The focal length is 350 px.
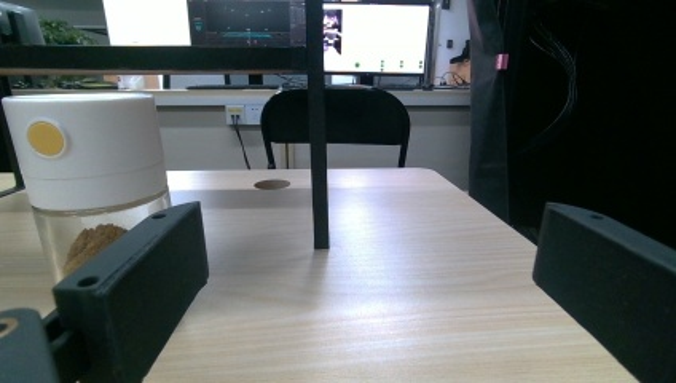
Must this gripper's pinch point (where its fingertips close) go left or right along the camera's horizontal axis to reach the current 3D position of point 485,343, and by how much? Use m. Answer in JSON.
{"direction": "right", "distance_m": 0.074}

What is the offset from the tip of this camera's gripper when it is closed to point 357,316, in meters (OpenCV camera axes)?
(0.004, 0.071, 0.101)

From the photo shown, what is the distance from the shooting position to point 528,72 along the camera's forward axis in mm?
1207

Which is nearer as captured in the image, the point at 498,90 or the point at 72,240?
the point at 72,240

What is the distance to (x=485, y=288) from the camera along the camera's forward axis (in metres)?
0.248

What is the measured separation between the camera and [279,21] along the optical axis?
1.711m

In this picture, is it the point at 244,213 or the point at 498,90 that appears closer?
the point at 244,213

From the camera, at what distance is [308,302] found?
227 mm

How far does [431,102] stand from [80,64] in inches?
54.55

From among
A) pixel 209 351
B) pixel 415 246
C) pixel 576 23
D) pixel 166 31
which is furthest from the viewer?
pixel 166 31

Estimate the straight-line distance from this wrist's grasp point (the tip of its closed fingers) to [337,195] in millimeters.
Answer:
326

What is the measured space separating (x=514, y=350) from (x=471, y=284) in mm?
65

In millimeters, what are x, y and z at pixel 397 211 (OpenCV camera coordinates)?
(68, 23, 391)

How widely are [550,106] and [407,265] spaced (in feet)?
3.991

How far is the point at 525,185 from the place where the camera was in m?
1.255

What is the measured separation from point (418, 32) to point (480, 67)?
1.812 ft

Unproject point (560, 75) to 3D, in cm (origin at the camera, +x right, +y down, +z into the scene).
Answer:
(76.8, -39.8, 118.7)

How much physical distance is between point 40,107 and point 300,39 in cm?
173.2

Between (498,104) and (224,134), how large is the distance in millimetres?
1101

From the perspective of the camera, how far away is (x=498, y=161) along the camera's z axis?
4.045 ft

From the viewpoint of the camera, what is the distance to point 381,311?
0.718ft

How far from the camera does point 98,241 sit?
185 millimetres

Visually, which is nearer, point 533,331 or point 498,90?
point 533,331

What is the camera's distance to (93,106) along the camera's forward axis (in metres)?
0.170

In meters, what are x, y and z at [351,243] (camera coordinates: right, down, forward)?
(0.013, 0.047, 0.313)

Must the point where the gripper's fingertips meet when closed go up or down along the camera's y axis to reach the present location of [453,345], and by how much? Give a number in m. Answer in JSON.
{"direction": "down", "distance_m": 0.079}

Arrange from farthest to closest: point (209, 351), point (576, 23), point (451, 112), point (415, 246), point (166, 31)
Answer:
point (166, 31)
point (451, 112)
point (576, 23)
point (415, 246)
point (209, 351)
